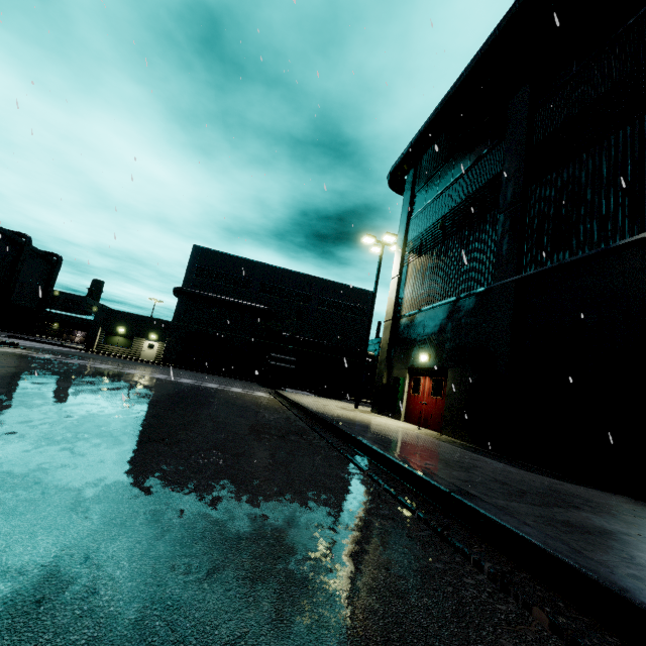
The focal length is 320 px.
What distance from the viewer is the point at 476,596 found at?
216 cm

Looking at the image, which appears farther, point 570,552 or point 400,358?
point 400,358

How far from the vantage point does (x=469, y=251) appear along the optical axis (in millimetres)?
12117

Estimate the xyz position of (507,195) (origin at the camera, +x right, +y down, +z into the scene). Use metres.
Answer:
(5.98, -4.15, 10.49)

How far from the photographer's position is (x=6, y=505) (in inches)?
85.8

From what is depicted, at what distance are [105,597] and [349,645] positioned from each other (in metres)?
1.19

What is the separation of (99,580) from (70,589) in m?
0.13

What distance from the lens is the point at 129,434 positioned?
456 centimetres

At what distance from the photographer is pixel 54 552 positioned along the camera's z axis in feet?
5.90

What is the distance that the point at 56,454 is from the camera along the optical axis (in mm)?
3266

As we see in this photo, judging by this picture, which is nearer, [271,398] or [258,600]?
[258,600]

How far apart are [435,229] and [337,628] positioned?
15553mm

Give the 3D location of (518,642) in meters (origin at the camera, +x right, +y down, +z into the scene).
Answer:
(1.08, 1.76, 1.78)

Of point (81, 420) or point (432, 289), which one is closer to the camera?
point (81, 420)

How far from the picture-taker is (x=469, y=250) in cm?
1212

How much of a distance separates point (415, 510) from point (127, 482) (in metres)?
2.87

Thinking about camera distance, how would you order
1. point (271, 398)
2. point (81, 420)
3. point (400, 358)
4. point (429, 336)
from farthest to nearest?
point (271, 398) > point (400, 358) > point (429, 336) > point (81, 420)

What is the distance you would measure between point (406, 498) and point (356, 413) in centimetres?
1033

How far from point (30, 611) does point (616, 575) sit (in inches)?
133

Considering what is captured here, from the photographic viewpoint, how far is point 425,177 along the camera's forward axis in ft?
57.3

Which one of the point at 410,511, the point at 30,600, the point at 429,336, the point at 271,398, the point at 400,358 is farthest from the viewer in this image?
the point at 271,398

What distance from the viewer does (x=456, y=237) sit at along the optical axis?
43.3 ft

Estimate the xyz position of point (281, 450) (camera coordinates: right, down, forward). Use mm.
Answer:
(-693, 2112, 5344)
